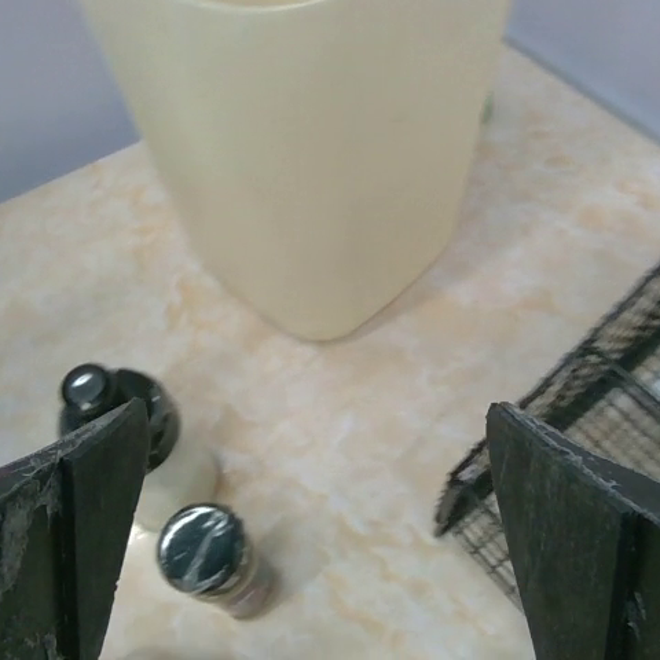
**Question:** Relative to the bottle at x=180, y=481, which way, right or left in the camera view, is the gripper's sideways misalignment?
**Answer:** right

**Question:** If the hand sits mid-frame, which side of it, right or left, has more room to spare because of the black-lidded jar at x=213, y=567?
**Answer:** right

